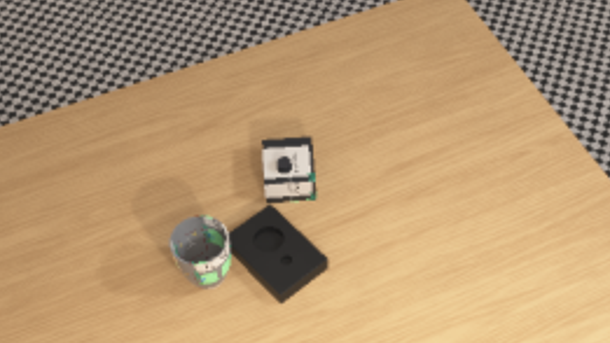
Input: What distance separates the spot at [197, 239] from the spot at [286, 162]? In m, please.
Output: 0.141
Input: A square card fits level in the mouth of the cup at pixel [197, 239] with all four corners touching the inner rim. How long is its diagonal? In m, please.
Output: 0.059
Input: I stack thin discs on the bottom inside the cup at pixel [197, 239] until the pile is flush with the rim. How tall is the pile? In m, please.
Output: 0.071
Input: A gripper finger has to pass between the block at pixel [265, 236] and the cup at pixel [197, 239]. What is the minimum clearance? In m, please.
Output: 0.010
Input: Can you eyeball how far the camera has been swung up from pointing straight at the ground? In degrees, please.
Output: 38
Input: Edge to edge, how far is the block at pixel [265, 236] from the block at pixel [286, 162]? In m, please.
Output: 0.015
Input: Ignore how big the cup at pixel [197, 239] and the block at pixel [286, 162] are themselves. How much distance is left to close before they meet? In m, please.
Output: 0.088
